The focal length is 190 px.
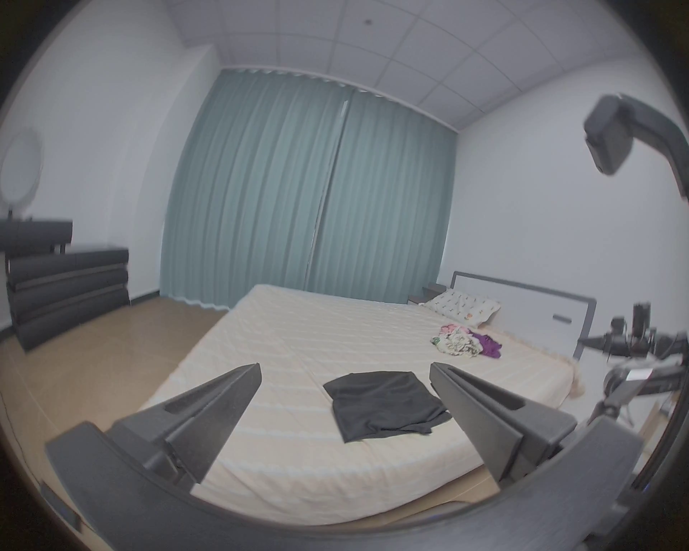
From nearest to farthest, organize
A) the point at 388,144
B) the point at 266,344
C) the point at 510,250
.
the point at 266,344 < the point at 510,250 < the point at 388,144

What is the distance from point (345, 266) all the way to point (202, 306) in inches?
64.76

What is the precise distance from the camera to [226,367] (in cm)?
43.9

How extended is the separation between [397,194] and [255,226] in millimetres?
1603

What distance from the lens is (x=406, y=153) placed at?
1.97m

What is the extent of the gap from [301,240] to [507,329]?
2091 mm

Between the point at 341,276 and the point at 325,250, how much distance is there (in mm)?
328

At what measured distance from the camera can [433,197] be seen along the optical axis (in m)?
2.11

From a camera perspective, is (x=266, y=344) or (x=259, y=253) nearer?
(x=266, y=344)

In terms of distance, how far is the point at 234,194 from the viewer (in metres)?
1.65

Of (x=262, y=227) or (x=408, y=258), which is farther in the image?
(x=408, y=258)

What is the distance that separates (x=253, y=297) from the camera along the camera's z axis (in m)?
1.12

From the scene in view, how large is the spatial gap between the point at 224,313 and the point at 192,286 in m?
0.48

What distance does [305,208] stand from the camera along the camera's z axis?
6.022ft

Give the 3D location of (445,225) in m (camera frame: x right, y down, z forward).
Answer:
(1.325, -0.662, 2.207)

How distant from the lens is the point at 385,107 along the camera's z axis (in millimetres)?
1834

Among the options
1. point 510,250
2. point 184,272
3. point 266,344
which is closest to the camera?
point 266,344

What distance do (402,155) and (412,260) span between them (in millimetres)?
1292

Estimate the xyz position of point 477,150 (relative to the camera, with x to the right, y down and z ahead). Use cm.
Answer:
(164.2, -153.7, 171.3)

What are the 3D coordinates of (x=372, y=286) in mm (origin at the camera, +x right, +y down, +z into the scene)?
(323, 125, 2111)

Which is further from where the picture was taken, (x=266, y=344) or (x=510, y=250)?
(x=510, y=250)

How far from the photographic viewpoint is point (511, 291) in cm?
125.6

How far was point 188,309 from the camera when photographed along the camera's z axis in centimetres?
154.4
